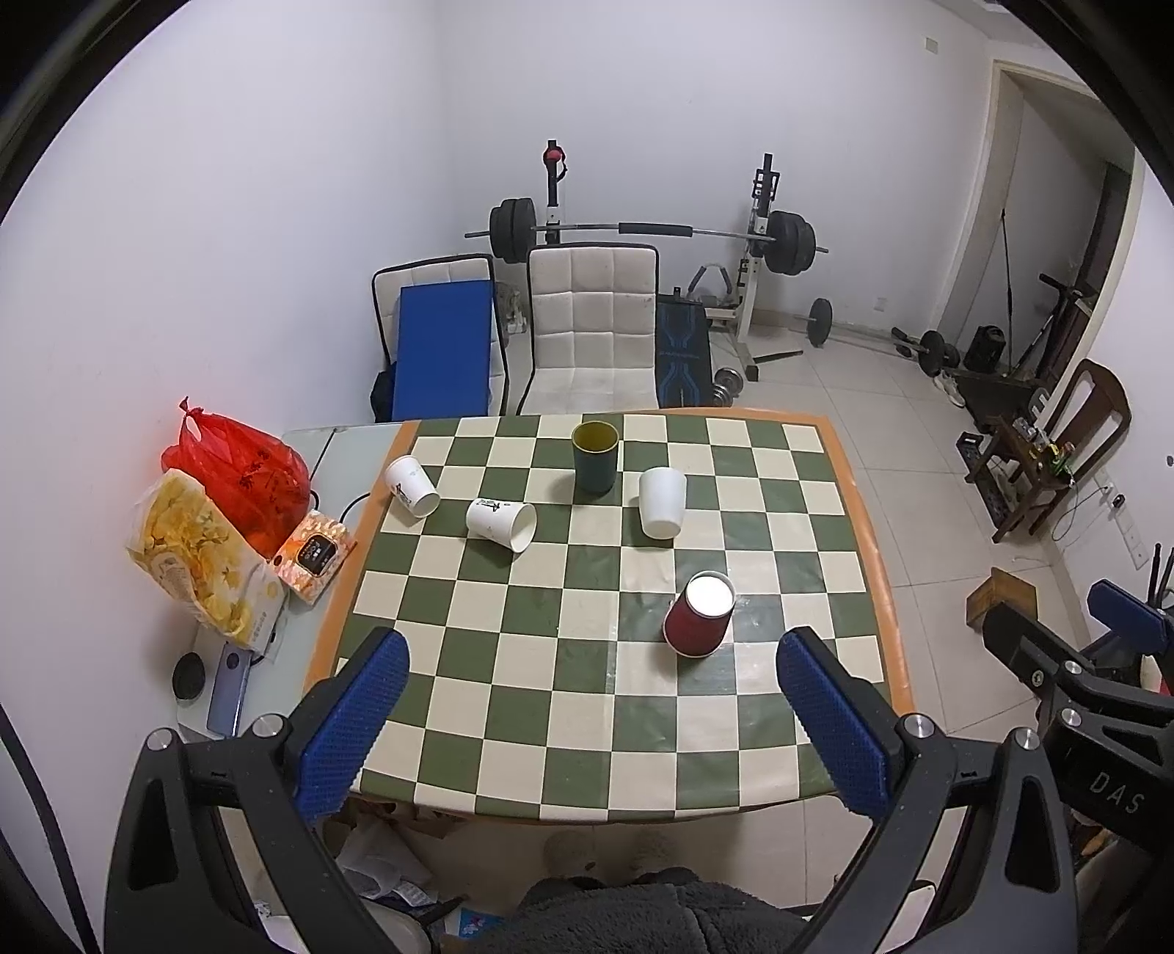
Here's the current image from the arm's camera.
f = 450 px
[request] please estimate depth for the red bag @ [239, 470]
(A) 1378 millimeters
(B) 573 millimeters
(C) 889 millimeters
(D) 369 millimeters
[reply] (B)
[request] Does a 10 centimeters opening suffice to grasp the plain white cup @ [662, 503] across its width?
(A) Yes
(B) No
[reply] (A)
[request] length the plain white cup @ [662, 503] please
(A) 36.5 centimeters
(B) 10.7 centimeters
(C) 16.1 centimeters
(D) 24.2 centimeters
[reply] (B)
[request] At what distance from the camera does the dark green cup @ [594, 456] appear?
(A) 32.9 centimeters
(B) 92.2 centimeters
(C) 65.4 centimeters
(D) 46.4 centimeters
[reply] (C)
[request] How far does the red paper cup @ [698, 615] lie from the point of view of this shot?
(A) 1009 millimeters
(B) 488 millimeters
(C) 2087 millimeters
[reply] (B)
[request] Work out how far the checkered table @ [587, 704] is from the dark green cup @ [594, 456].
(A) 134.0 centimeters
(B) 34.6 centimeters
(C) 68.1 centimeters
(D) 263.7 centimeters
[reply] (B)
